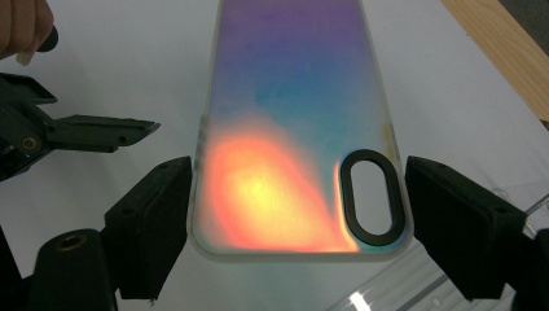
the point at x=407, y=43-the iridescent case near x=298, y=130 closer to camera	The iridescent case near x=298, y=130.
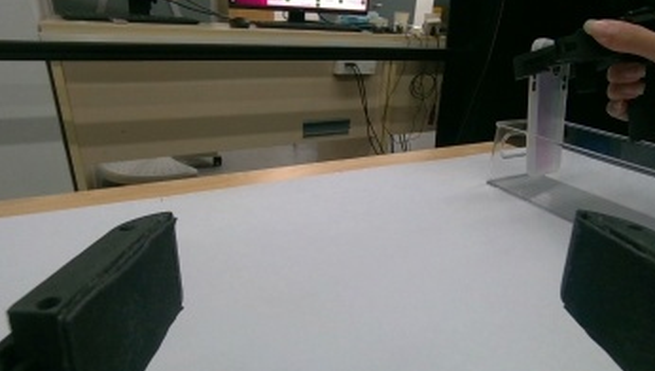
the stand near x=578, y=169-the point at x=307, y=309 closer to camera	The point at x=307, y=309.
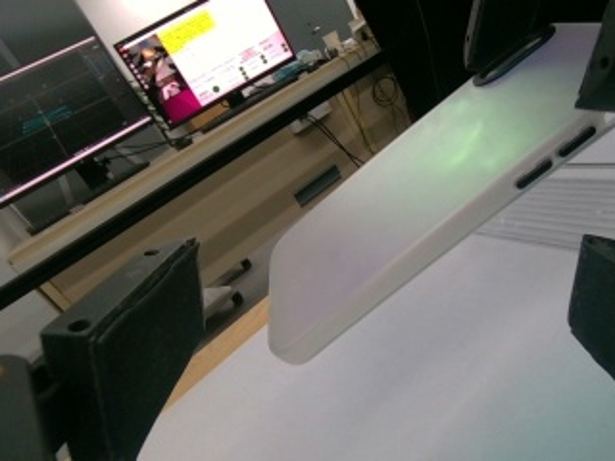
the point at x=204, y=246-the case near x=433, y=202 closer to camera	The case near x=433, y=202.
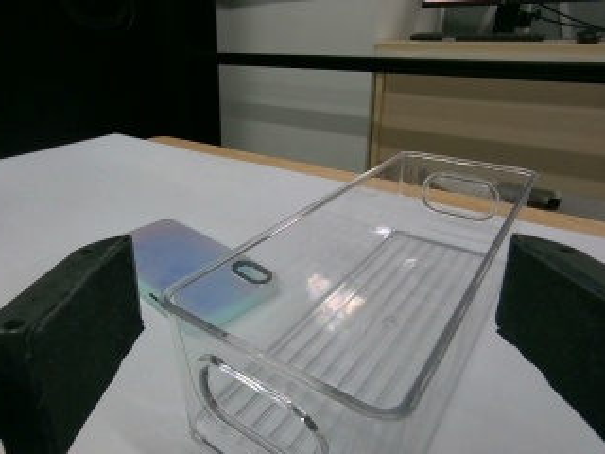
the point at x=394, y=182-the point at x=182, y=275 closer to camera	The point at x=182, y=275.
